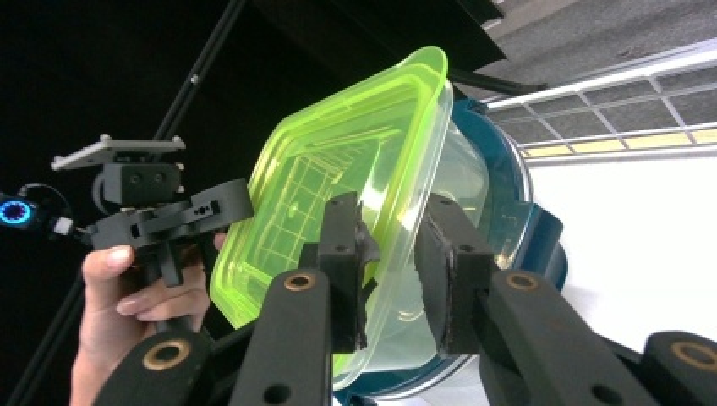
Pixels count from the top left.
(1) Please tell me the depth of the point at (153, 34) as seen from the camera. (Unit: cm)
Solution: approximately 104.0 cm
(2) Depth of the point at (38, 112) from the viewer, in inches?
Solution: approximately 36.2 in
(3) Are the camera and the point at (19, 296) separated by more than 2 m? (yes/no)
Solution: no
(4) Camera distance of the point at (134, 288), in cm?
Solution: approximately 25.7 cm
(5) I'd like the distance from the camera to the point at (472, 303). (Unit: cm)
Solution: approximately 7.6 cm
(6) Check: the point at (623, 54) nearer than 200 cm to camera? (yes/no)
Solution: yes
